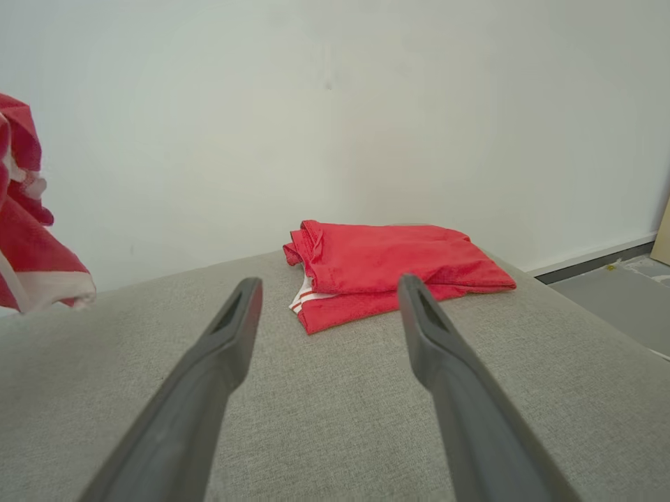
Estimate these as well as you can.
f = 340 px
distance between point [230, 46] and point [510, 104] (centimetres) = 51.3
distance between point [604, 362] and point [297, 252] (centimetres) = 30.2
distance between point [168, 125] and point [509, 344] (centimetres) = 54.9
